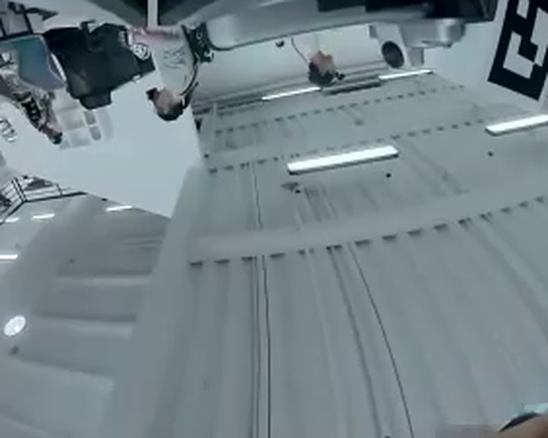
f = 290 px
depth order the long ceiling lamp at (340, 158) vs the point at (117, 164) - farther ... point at (117, 164)
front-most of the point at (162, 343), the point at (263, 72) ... point at (162, 343)
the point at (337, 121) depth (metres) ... 4.69
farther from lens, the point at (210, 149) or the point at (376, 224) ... point at (210, 149)
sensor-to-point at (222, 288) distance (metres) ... 2.30
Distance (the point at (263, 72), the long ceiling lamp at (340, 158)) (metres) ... 2.78
